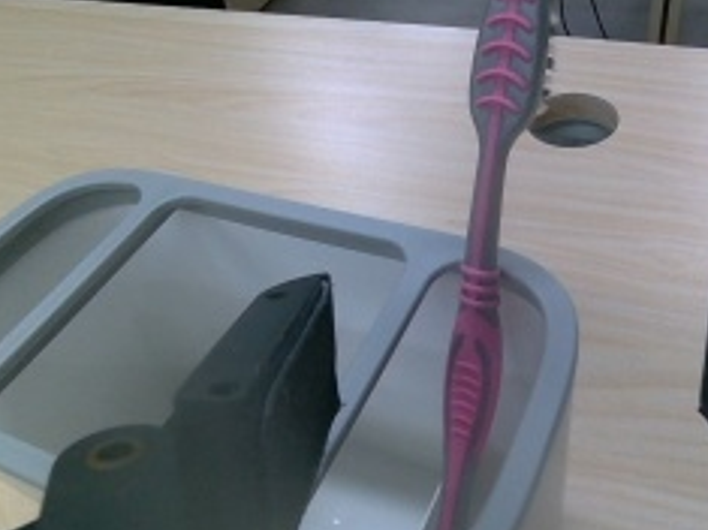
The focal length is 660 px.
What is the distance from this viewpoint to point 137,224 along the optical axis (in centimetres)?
17.3

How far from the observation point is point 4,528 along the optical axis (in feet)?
0.843

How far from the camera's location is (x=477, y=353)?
13.4 centimetres

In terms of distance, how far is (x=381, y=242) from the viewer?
0.490ft

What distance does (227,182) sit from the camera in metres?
0.371

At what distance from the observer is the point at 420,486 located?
8.88 inches

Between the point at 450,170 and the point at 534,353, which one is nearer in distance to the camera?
the point at 534,353

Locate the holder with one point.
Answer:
[19, 423]

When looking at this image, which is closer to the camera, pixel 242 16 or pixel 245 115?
pixel 245 115

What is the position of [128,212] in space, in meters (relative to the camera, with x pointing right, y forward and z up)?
(-0.060, 0.192, 0.014)

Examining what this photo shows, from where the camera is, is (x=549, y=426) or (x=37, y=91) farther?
(x=37, y=91)

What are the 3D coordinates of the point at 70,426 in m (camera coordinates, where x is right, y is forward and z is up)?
(-0.067, 0.169, -0.039)

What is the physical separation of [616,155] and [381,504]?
20.5 cm

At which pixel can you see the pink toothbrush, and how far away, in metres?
(483, 284), 0.129 metres

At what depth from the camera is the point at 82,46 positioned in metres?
0.525

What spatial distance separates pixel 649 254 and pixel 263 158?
0.708 ft

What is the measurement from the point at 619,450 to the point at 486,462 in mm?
101

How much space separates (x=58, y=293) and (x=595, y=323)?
18.7cm

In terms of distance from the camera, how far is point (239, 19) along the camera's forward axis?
1.659ft
